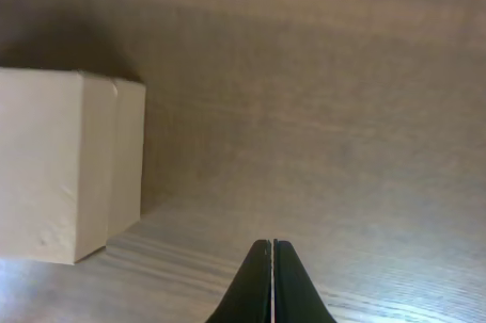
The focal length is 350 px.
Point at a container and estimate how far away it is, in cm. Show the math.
Location: (21, 162)
Endpoints: (32, 259), (41, 69)
Span in the image = sqrt((41 - 32)^2 + (259 - 69)^2) = 190 px
Actual span ≈ 13.9 cm
Distance from the camera = focal length * actual span / span in the image = 350 * 13.9 / 190 = 25.6 cm
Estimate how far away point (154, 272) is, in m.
0.347
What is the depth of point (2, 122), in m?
0.251
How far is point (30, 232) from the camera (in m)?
0.251
